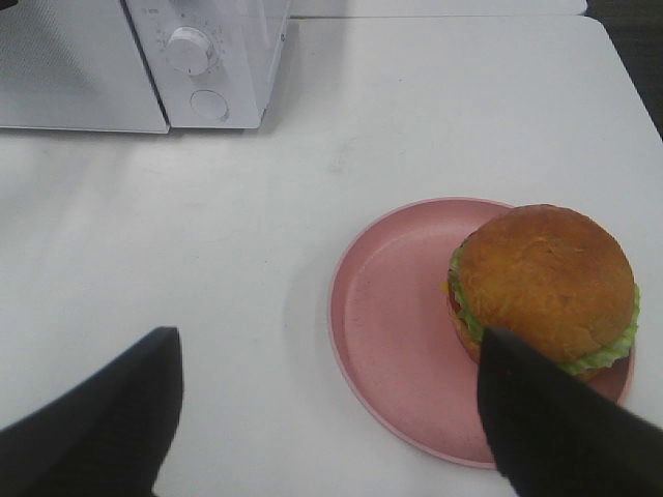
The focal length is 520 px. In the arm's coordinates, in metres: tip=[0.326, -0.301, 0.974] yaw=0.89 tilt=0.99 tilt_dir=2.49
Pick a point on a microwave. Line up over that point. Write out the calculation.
Microwave: pixel (148, 66)
Spot straight below the gripper: below the picture
Error right in the picture ≈ -0.171 m
Error up in the picture ≈ 0.362 m
Picture right, in the arm's axes = (cos(yaw), sin(yaw)) = (cos(0.89), sin(0.89)) = (0.629, 0.777)
Picture up, in the arm's axes = (-sin(yaw), cos(yaw)) = (-0.777, 0.629)
Move = error right · picture right + error up · picture up = -0.171 · (0.629, 0.777) + 0.362 · (-0.777, 0.629) = (-0.389, 0.095) m
New position = tip + move = (0.326, -0.301) + (-0.389, 0.095) = (-0.063, -0.206) m
Distance to move = √((-0.389)² + 0.095²) = 0.400 m
Lined up before the move (within 0.02 m)? 0.400 ≥ 0.02, so no
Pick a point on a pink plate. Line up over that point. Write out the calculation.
Pink plate: pixel (406, 364)
Spot straight below the gripper: below the picture
Error right in the picture ≈ 0.048 m
Error up in the picture ≈ 0.093 m
Picture right, in the arm's axes = (cos(yaw), sin(yaw)) = (cos(0.89), sin(0.89)) = (0.629, 0.777)
Picture up, in the arm's axes = (-sin(yaw), cos(yaw)) = (-0.777, 0.629)
Move = error right · picture right + error up · picture up = 0.048 · (0.629, 0.777) + 0.093 · (-0.777, 0.629) = (-0.042, 0.096) m
New position = tip + move = (0.326, -0.301) + (-0.042, 0.096) = (0.284, -0.205) m
Distance to move = √((-0.042)² + 0.096²) = 0.105 m
Lined up before the move (within 0.02 m)? 0.105 ≥ 0.02, so no
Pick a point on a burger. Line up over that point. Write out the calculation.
Burger: pixel (542, 273)
Spot straight below the gripper: below the picture
Error right in the picture ≈ 0.117 m
Error up in the picture ≈ 0.106 m
Picture right, in the arm's axes = (cos(yaw), sin(yaw)) = (cos(0.89), sin(0.89)) = (0.629, 0.777)
Picture up, in the arm's axes = (-sin(yaw), cos(yaw)) = (-0.777, 0.629)
Move = error right · picture right + error up · picture up = 0.117 · (0.629, 0.777) + 0.106 · (-0.777, 0.629) = (-0.009, 0.158) m
New position = tip + move = (0.326, -0.301) + (-0.009, 0.158) = (0.317, -0.143) m
Distance to move = √((-0.009)² + 0.158²) = 0.158 m
Lined up before the move (within 0.02 m)? 0.158 ≥ 0.02, so no
